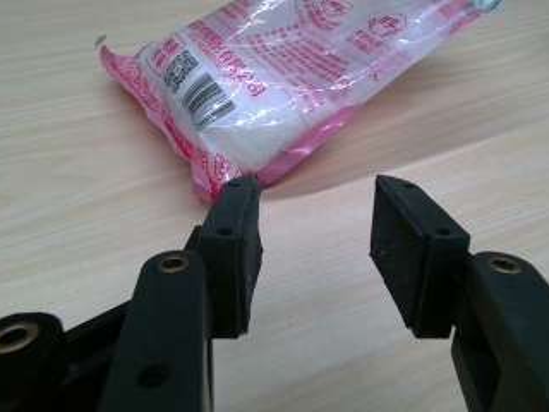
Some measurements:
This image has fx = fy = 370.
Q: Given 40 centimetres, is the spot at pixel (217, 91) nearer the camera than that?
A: Yes
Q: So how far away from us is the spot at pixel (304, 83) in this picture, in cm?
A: 18.2 centimetres
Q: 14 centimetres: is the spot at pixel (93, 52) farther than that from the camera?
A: Yes
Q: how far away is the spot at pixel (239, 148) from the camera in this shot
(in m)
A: 0.177 metres
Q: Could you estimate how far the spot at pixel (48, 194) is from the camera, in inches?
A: 7.8 inches
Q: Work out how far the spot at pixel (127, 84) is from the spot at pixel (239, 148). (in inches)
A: 3.9 inches
